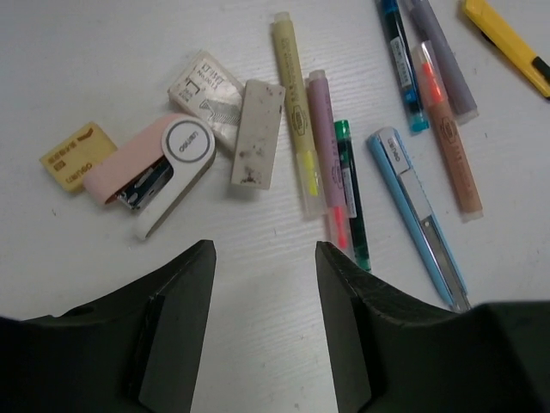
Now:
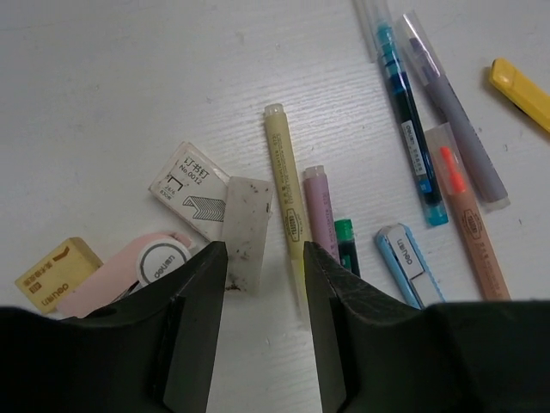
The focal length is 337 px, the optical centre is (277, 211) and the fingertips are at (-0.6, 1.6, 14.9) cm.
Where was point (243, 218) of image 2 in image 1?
[259, 117]
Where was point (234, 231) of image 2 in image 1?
[250, 129]
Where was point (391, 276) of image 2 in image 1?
[381, 175]
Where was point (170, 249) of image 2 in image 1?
[194, 125]
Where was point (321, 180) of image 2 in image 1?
[323, 83]
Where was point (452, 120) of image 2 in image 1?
[433, 41]
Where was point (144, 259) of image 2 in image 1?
[170, 134]
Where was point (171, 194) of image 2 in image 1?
[189, 97]
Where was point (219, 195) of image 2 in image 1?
[233, 101]
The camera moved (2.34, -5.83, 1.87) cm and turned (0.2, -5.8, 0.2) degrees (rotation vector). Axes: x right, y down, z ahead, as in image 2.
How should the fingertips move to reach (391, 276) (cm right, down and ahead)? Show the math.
Match in image 1: (381, 175)
Lens distortion: small
Without the rotation = (381, 175) rotated by (-0.2, 5.8, -0.2) degrees = (420, 174)
Disparity in y = 174 − 276 = -102 px
Pixels from centre = 174 − 211 = -37 px
Depth = (focal length × move down − pixels from centre × move ahead) / disparity = (337 × (-5.83) − (-37) × 1.87) / (-102) = (-1964.71 − (-69.19)) / (-102) = -1895.52 / (-102) = 18.6 cm
Right of the camera = (x − centre x) × depth / focal length = (391 − 277) × 18.6 / 337 = 6.3 cm
Down from the camera = (y − centre y) × depth / focal length = (276 − 211) × 18.6 / 337 = 3.6 cm
Offset = (right, down, depth) − fingertips = (6.3, 3.6, 18.6) − (-0.6, 1.6, 14.9) = (6.9, 2.0, 3.7) cm
Would closing now pinch that exact spot? no
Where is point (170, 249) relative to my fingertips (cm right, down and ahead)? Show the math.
Match in image 1: (194, 125)
Lens distortion: small
Without the rotation = (194, 125) rotated by (-0.2, 5.8, -0.2) degrees = (229, 128)
Disparity in y = 128 − 249 = -121 px
Pixels from centre = 128 − 211 = -83 px
Depth = (focal length × move down − pixels from centre × move ahead) / disparity = (337 × (-5.83) − (-83) × 1.87) / (-121) = (-1964.71 − (-155.21)) / (-121) = -1809.5 / (-121) = 15.0 cm
Right of the camera = (x − centre x) × depth / focal length = (170 − 277) × 15.0 / 337 = -4.8 cm
Down from the camera = (y − centre y) × depth / focal length = (249 − 211) × 15.0 / 337 = 1.7 cm
Offset = (right, down, depth) − fingertips = (-4.8, 1.7, 15.0) − (-0.6, 1.6, 14.9) = (-4.2, 0.1, 0.1) cm
Would closing now pinch that exact spot? maybe
